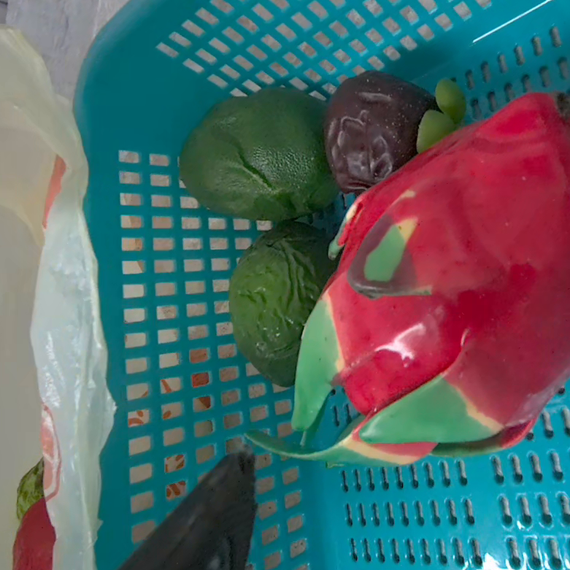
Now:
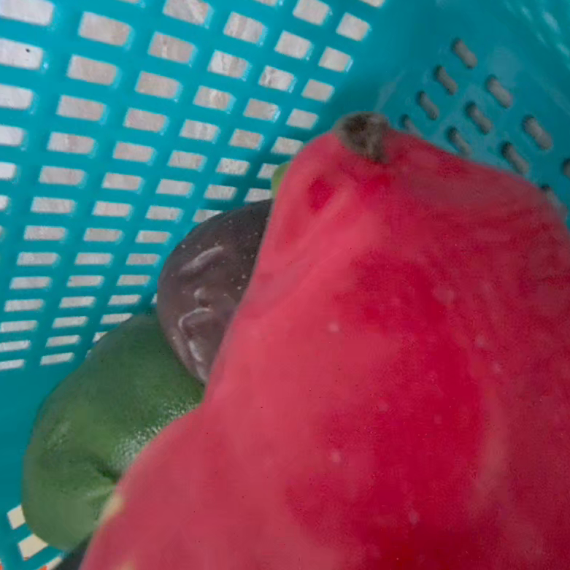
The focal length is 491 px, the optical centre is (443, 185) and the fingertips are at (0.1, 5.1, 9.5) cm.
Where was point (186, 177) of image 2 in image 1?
[348, 27]
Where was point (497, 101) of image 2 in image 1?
[560, 74]
